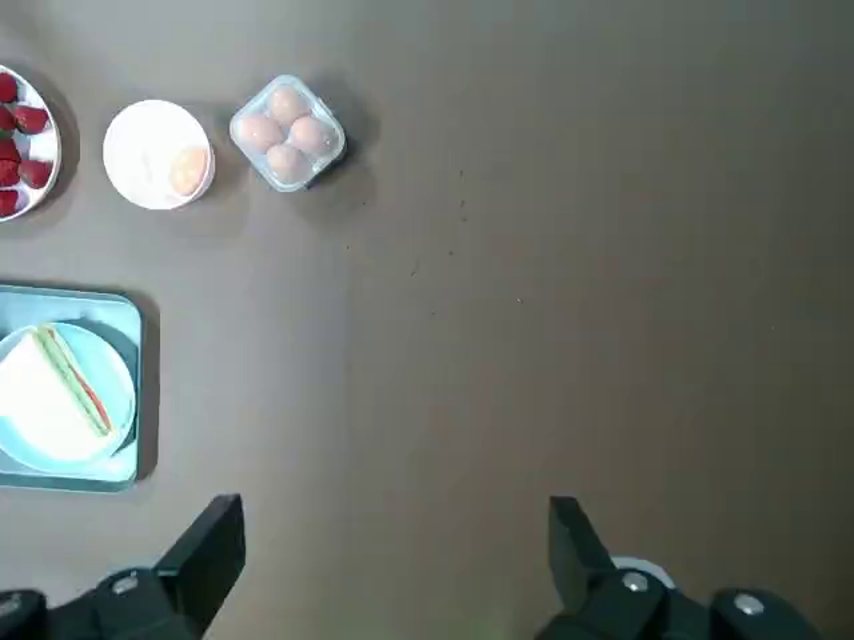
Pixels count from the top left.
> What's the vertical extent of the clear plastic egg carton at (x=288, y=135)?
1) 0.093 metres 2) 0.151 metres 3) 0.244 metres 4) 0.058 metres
4
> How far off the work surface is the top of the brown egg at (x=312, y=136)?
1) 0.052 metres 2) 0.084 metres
1
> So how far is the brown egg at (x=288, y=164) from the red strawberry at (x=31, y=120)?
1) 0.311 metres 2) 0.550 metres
1
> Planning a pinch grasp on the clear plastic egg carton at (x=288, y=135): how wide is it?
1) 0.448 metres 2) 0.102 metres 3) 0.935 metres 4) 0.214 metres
2
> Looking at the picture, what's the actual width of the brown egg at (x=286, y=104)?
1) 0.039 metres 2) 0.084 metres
1
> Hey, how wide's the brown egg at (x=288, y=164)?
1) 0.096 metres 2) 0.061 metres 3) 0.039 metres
3
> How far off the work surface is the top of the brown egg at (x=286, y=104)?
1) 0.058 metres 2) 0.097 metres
1
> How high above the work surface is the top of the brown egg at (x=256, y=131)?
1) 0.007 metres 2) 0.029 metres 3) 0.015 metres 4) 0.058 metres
4
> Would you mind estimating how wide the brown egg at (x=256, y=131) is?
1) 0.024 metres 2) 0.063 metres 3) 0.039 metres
3
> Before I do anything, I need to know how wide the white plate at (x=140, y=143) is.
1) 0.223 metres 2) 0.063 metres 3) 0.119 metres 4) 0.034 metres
3
